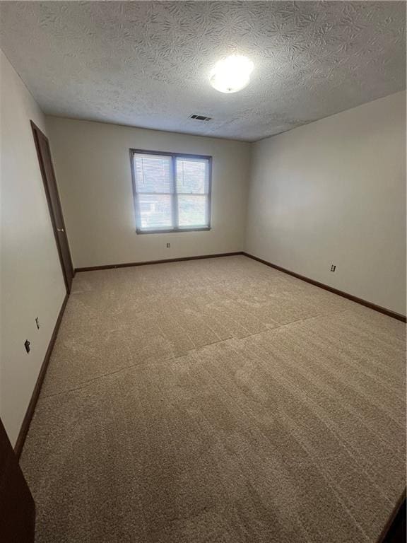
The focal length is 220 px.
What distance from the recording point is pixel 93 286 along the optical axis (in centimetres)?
347

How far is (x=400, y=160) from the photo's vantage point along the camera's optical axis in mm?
2465

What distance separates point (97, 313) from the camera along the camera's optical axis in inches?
106

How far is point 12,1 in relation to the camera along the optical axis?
1.27 meters

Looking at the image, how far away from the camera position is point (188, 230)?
15.5 ft

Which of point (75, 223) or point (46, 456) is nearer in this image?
point (46, 456)

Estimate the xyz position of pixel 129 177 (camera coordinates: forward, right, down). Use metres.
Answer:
(3.97, -1.36, -1.73)

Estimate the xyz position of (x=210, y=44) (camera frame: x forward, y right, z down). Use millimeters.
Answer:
(1613, 56, -1704)

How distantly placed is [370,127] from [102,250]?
14.8 ft

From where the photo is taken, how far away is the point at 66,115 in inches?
129

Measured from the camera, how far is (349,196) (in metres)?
3.02

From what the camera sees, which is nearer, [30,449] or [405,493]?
[405,493]

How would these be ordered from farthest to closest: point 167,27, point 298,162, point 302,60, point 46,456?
point 298,162, point 302,60, point 167,27, point 46,456

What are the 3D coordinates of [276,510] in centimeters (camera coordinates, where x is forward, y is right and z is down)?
(103, 35, 114)

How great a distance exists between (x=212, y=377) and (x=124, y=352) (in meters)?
0.87

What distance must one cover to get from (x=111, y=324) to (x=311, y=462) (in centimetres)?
215

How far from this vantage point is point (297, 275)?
3.97 m

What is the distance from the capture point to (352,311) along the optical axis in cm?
285

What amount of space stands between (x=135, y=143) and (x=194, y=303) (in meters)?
3.07

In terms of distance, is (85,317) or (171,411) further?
(85,317)

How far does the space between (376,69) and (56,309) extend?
4005 millimetres

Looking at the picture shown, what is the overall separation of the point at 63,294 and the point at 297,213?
3.95 meters

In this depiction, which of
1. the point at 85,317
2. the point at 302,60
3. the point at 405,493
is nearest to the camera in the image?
the point at 405,493
